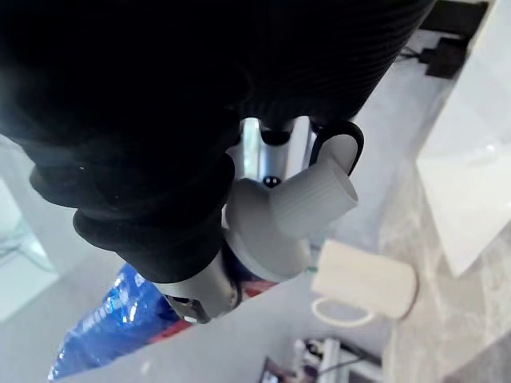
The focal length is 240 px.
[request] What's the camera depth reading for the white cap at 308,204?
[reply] 8.3 centimetres
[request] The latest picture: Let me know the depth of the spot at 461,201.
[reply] 29.7 centimetres
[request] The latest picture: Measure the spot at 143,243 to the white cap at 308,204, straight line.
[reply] 5.2 centimetres
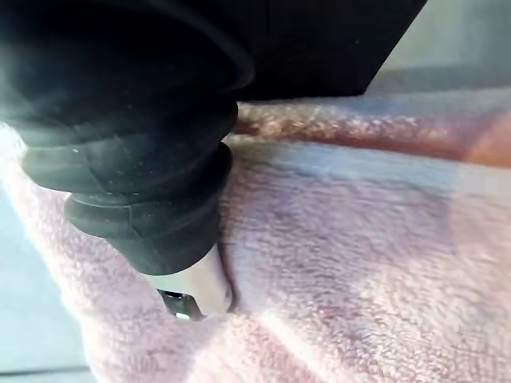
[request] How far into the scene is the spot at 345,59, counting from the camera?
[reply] 6.6 centimetres
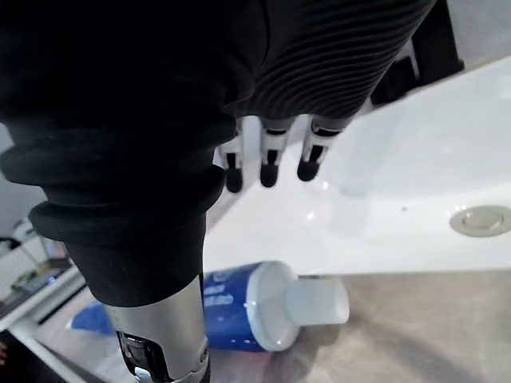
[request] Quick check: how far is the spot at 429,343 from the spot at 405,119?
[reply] 24.3 centimetres
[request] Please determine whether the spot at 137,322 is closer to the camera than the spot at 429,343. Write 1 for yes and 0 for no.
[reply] 1
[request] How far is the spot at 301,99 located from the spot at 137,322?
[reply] 8.3 centimetres
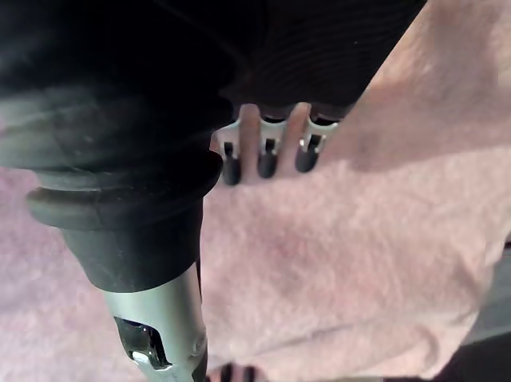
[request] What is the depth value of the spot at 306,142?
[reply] 14.5 centimetres
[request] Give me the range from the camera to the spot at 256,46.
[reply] 6.9 centimetres
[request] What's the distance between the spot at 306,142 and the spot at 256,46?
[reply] 8.3 centimetres
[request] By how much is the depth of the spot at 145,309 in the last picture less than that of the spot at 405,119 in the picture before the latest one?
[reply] 22.4 centimetres
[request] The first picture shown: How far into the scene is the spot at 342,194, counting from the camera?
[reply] 8.2 centimetres
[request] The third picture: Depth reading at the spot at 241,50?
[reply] 5.3 centimetres
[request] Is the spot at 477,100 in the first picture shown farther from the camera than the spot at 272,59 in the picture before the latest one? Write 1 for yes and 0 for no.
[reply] 1
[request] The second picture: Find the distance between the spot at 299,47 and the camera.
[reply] 6.1 centimetres
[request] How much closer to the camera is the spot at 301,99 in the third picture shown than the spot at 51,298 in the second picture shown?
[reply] 6.6 centimetres
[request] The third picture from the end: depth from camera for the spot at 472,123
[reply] 7.3 centimetres
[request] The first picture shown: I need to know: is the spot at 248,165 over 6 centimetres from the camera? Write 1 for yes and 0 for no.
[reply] 1
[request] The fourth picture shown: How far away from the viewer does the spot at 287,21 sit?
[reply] 6.3 centimetres
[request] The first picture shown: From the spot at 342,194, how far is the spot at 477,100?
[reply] 41.4 centimetres
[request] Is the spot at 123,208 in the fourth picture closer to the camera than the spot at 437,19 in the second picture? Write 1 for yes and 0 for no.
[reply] 1
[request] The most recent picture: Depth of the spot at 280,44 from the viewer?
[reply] 6.9 centimetres
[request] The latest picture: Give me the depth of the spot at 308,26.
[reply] 6.4 centimetres
